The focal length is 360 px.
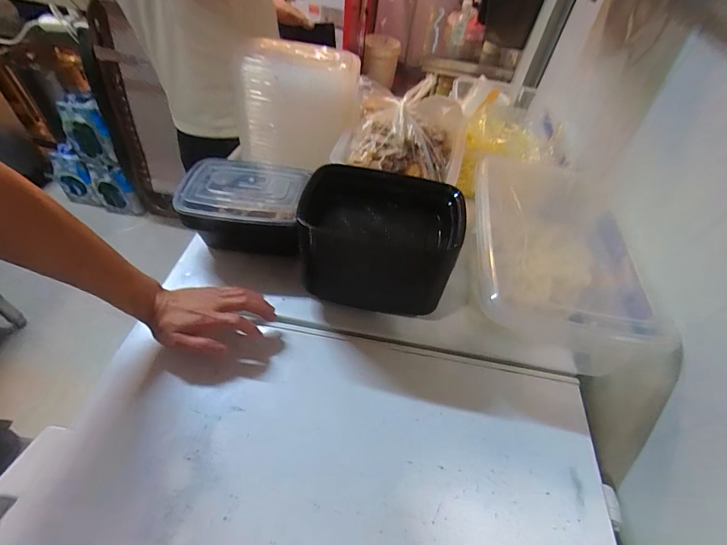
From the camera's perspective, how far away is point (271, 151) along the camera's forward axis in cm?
71.3

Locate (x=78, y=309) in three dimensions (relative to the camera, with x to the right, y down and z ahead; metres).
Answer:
(-1.278, 0.166, 1.617)

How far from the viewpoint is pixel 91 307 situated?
164.4 cm

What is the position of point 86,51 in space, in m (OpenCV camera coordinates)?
(-1.112, -0.886, 1.447)

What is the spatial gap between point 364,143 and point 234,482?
1.632ft

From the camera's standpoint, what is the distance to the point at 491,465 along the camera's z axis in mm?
434

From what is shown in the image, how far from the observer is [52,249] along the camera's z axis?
371mm

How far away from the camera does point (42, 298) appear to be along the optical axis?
1567mm

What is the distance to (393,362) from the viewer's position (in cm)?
52.1

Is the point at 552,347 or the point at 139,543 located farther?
the point at 552,347

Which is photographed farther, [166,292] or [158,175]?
[158,175]

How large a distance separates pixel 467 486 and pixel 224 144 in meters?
0.875

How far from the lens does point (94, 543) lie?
36.0 cm

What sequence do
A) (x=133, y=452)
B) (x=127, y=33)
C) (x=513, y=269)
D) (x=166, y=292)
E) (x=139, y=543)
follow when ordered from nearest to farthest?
(x=139, y=543)
(x=133, y=452)
(x=166, y=292)
(x=513, y=269)
(x=127, y=33)

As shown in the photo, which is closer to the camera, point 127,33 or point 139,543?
point 139,543

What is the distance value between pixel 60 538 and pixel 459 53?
267.4 cm

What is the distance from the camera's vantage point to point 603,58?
100.0 centimetres

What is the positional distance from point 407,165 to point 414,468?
432 millimetres

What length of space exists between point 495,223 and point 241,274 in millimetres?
468

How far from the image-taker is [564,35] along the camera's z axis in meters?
1.387

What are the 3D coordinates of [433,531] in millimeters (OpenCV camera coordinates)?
(76, 282, 393)

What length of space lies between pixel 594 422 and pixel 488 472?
0.227m

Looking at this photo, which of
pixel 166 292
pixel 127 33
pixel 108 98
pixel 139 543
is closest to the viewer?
pixel 139 543
